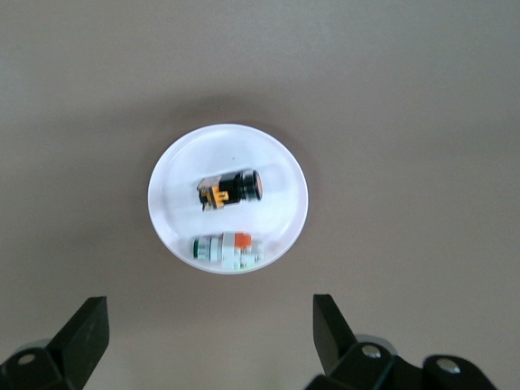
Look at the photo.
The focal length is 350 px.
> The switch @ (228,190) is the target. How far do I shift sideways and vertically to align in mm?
To face the switch @ (228,190) head-on, the hand should translate 8mm right and 18mm up.
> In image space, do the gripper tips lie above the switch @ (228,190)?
No.
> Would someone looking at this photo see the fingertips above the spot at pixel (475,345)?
Yes.
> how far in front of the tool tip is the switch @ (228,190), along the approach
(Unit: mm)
Depth-wise, along the approach, the switch @ (228,190) lies in front of the fingers by 217mm.
